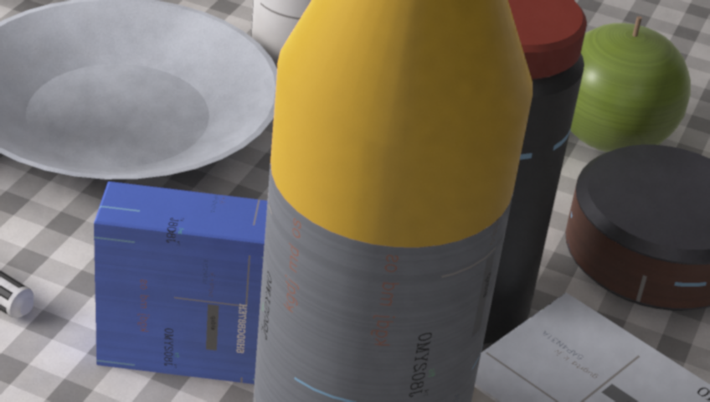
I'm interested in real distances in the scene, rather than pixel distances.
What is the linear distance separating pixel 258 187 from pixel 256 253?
14.8 centimetres

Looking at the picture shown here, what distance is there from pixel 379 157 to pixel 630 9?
48.6cm

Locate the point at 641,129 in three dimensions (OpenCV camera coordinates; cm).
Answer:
(13.8, -3.4, 70.7)

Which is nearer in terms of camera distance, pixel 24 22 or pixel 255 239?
pixel 255 239

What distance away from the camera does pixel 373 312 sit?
443 millimetres

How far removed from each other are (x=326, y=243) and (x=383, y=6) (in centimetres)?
7.6

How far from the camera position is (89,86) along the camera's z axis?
73.6 centimetres

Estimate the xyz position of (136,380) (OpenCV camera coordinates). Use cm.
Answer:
(-8.7, 7.1, 58.3)

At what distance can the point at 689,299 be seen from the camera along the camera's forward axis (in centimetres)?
63.9

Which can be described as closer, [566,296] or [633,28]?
[566,296]

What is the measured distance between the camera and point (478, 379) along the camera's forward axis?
56.1cm

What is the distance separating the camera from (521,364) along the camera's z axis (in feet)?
1.871

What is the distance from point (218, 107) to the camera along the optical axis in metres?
0.728

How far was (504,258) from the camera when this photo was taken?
0.582 meters

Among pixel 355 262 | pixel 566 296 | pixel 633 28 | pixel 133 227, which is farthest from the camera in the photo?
pixel 633 28

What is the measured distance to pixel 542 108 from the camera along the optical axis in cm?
54.0

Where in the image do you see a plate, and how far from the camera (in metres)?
(129, 88), 0.738 metres
